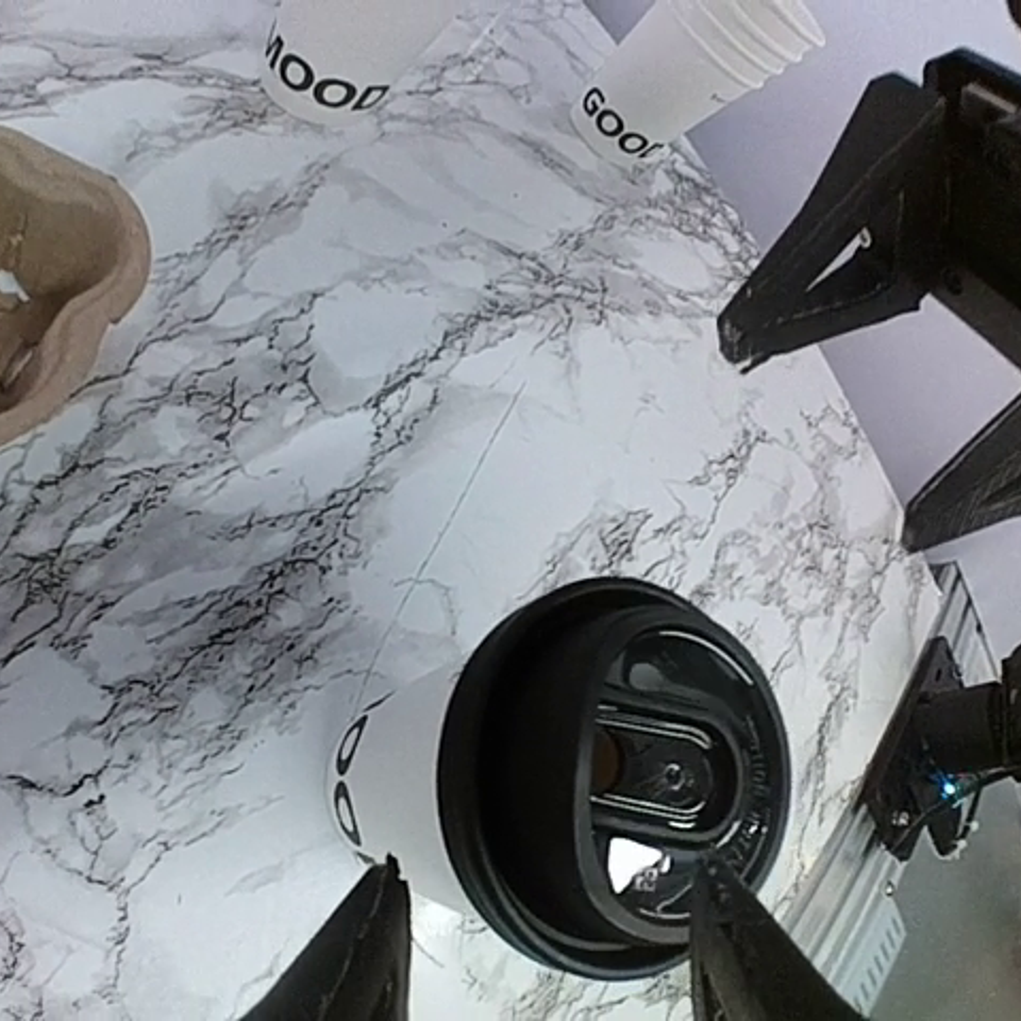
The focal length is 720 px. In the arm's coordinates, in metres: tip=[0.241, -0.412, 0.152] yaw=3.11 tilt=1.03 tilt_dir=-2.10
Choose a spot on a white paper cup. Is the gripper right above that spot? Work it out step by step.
White paper cup: pixel (332, 58)
Going straight down, the gripper lands at: (271, 849)
Error right in the picture ≈ -0.044 m (as if seen from straight overhead; perspective puts the point's pixel right of the landing spot)
Error up in the picture ≈ 0.301 m
Picture right, in the arm's axes = (cos(yaw), sin(yaw)) = (cos(3.11), sin(3.11)) = (-1.000, 0.032)
Picture up, in the arm's axes = (-sin(yaw), cos(yaw)) = (-0.032, -1.000)
Move = error right · picture right + error up · picture up = -0.044 · (-1.000, 0.032) + 0.301 · (-0.032, -1.000) = (0.034, -0.302) m
Goal = tip + move = (0.241, -0.412) + (0.034, -0.302) = (0.275, -0.714) m
Distance to move = √(0.034² + (-0.302)²) = 0.304 m
Lined up (within 0.02 m)? 0.304 ≥ 0.02, so no
